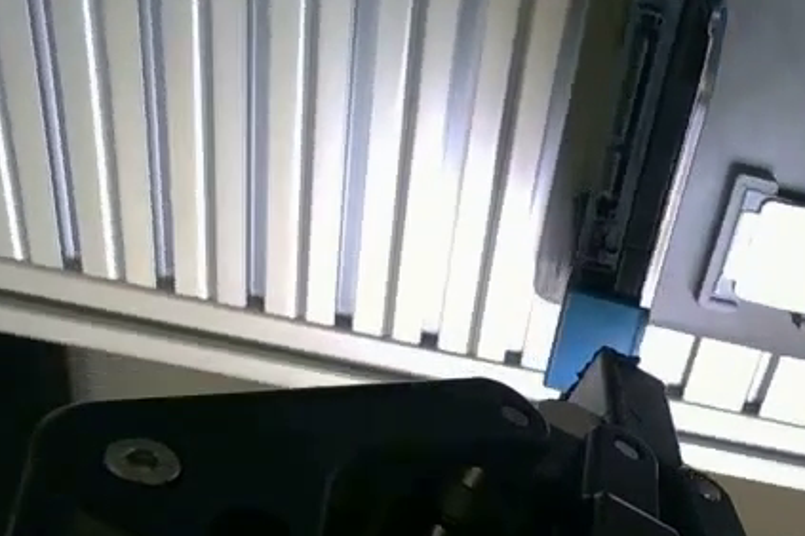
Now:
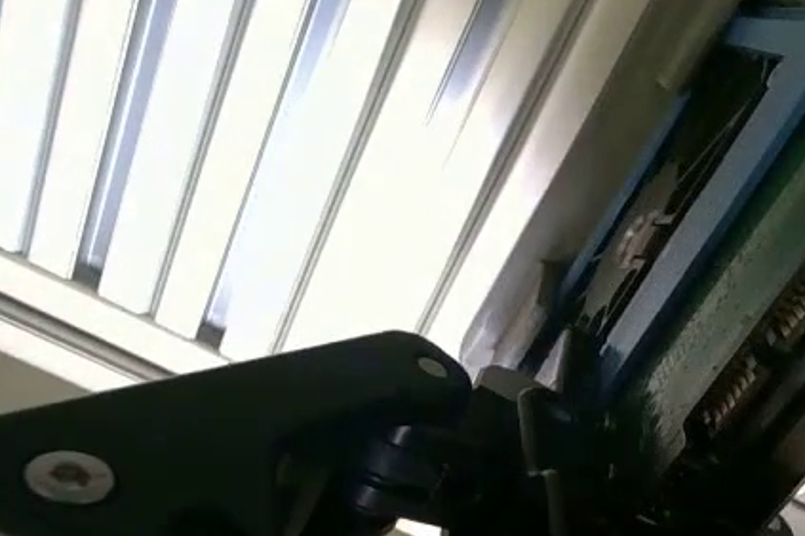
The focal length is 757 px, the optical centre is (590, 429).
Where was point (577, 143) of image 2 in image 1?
[571, 100]
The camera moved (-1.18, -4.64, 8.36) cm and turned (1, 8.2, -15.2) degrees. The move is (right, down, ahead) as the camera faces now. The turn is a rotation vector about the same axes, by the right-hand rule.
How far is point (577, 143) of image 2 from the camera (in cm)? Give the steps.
Match in image 1: (571, 100)
Lens distortion: small
Without the rotation = (571, 100) rotated by (-1, -8.2, 15.2) degrees = (549, 106)
Shift in y = 106 − 143 = -37 px
Pixels from centre = 106 − 429 = -323 px
Depth = (focal length × move down − pixels from centre × move ahead) ÷ shift = (757 × (-4.64) − (-323) × 8.36) ÷ (-37) = (-3512.48 − (-2700.28)) ÷ (-37) = -812.2 ÷ (-37) = 22.0 cm
